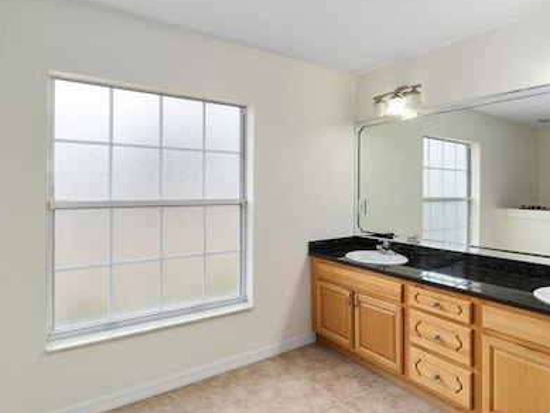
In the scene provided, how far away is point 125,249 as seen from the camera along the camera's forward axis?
2366 millimetres

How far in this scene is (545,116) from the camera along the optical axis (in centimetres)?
200

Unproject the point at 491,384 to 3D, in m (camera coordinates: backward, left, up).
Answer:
(-1.80, -1.14, -0.93)

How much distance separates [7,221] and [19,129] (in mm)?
487

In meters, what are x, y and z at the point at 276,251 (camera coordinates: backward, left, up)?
(-2.85, -0.03, -0.35)

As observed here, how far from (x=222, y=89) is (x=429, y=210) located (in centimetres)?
184

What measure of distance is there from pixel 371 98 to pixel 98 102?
2131 mm

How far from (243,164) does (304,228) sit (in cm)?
75

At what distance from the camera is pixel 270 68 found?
2.73 metres

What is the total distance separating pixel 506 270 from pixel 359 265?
37.6 inches

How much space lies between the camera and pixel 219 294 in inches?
108

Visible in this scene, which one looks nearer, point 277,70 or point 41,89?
point 41,89

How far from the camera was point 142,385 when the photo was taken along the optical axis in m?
2.36

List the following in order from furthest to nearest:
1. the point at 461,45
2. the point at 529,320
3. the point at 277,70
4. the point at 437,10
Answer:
the point at 277,70 → the point at 461,45 → the point at 437,10 → the point at 529,320

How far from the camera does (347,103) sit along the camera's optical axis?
3.16m

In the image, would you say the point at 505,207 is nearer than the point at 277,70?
Yes

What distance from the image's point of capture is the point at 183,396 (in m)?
2.37

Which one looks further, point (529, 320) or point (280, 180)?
point (280, 180)

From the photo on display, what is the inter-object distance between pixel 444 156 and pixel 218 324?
211 centimetres

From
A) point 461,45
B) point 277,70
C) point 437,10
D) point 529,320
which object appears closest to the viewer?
point 529,320

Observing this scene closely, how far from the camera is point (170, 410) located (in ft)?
7.32

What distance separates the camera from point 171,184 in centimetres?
251

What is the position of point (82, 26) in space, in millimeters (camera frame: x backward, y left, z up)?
(-2083, 1094, 1045)
